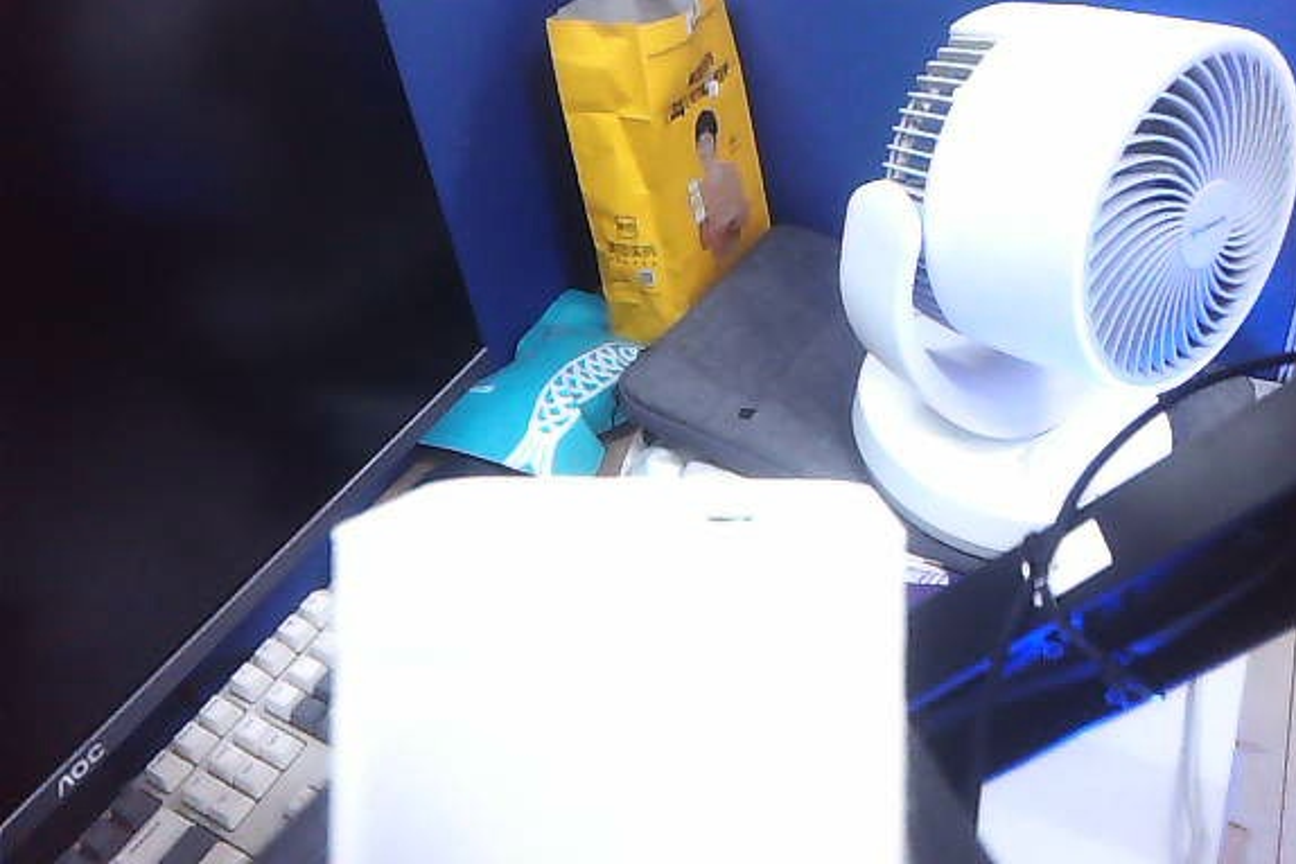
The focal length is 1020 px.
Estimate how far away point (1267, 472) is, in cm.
28.6
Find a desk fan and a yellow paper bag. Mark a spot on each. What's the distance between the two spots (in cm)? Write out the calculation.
Desk fan: at (1066, 237), depth ≈ 47.9 cm
Yellow paper bag: at (644, 53), depth ≈ 74.3 cm
Difference in the image plane ≈ 27.2 cm
Depth difference = 74.3 - 47.9 = 26.4 cm
Total distance = sqrt(difference in the image plane^2 + depth difference^2) = sqrt(27.2^2 + 26.4^2) = 37.9 cm
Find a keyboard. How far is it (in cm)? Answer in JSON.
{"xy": [249, 761], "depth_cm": 58.9}
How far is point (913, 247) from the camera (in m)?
0.553
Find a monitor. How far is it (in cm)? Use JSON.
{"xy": [238, 323], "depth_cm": 48.5}
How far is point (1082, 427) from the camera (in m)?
0.667
